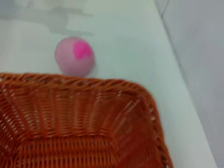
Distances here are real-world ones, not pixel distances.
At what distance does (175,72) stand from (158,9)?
20.7 cm

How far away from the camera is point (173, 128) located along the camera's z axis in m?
0.356

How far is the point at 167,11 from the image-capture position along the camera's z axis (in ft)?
1.651

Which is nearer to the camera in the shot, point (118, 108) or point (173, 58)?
point (118, 108)

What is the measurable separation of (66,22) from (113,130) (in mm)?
267

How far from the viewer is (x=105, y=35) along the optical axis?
46.7 cm

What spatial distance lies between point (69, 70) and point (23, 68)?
88 millimetres

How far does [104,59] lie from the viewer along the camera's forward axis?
0.422 meters

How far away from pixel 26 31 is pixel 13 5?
0.092 m

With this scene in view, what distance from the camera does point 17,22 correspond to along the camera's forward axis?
438 mm

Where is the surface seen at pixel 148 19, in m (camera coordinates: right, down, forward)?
(0.086, -0.163, 0.535)

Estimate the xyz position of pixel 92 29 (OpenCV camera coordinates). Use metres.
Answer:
(-0.049, -0.122, 0.470)

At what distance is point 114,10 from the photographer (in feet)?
1.734

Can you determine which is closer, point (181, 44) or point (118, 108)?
point (118, 108)

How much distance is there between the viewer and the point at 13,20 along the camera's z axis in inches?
17.34

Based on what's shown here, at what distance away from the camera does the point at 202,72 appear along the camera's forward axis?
0.369 m
